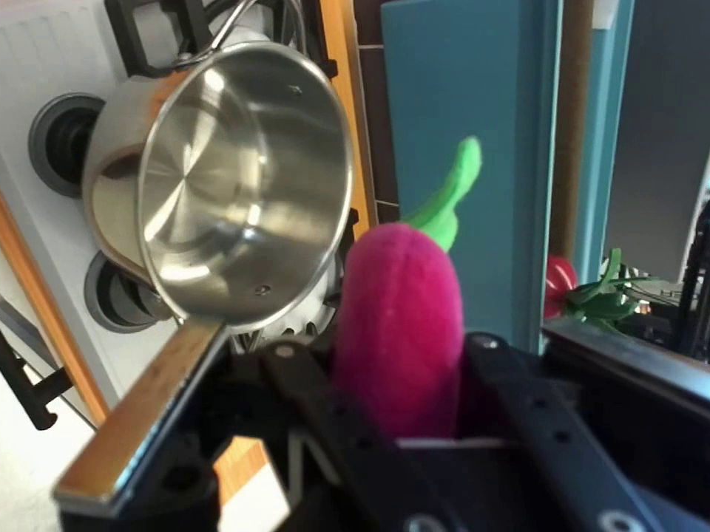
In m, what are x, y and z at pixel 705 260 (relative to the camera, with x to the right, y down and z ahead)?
(1.140, -0.018, 1.884)

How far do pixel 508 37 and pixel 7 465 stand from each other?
3.185 ft

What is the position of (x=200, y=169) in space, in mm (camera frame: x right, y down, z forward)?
(-81, -51, 279)

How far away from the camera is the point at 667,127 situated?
0.368m

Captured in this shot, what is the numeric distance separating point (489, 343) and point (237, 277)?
186 millimetres

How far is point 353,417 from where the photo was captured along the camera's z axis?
9.0 centimetres

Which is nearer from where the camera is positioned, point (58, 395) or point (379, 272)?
point (379, 272)

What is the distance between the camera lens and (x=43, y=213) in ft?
0.800

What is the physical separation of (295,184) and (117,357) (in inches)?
5.51

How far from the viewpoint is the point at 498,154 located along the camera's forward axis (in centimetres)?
34.4

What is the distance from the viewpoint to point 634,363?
0.118 metres

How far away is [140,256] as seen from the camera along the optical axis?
0.699 ft

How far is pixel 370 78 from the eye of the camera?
41.3 cm

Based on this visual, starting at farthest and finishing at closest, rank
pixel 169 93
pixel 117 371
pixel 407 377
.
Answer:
1. pixel 117 371
2. pixel 169 93
3. pixel 407 377

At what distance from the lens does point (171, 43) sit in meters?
0.263

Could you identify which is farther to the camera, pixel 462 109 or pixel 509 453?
pixel 462 109

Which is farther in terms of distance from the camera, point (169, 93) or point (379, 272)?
point (169, 93)

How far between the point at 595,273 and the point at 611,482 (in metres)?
0.355

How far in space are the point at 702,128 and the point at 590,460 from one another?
1.127 feet

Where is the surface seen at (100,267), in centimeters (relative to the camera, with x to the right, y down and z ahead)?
(-13.2, 0.1, 27.3)

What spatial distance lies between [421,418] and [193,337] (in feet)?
0.180

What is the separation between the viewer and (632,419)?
118mm

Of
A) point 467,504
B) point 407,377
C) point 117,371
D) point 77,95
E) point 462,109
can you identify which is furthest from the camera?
point 462,109
